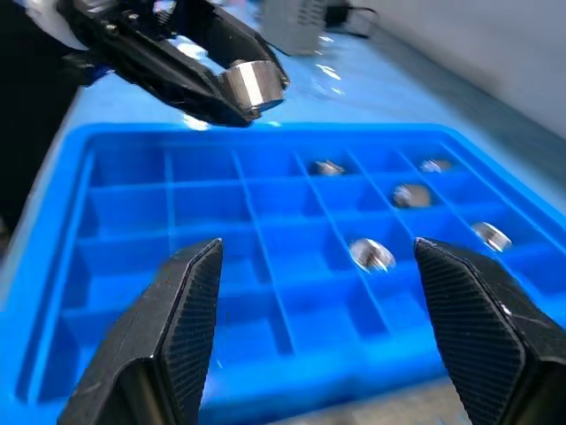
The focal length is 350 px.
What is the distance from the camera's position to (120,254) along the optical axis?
8.47 inches

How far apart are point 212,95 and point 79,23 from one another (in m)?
0.069

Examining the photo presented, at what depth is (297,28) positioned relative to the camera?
648 mm

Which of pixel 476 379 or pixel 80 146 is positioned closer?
pixel 476 379

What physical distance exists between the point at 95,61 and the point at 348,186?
20.8cm

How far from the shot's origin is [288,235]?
0.248 m

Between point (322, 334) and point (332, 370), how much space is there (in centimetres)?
6.5

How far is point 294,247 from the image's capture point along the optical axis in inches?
10.06

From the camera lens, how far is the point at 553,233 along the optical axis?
26.1cm

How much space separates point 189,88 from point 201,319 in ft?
0.331

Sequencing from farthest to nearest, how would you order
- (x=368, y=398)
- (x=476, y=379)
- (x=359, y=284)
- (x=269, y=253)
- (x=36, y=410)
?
(x=269, y=253) → (x=359, y=284) → (x=368, y=398) → (x=36, y=410) → (x=476, y=379)

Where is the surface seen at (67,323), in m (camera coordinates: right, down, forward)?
(-0.101, 0.055, 0.167)

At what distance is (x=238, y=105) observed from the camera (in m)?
0.155

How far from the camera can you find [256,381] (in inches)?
5.53

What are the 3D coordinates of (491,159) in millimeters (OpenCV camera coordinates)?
(202, -48, 324)

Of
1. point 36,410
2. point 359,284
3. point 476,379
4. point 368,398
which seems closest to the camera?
point 476,379

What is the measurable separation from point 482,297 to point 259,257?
6.61 inches

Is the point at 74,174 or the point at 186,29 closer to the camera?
the point at 186,29

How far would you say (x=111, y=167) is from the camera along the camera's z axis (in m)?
0.280

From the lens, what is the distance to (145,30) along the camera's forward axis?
0.150 metres

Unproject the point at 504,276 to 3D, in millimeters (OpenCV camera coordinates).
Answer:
(49, 14, 74)

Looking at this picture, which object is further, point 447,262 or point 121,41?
point 121,41

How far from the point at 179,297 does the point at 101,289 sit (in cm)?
17.2
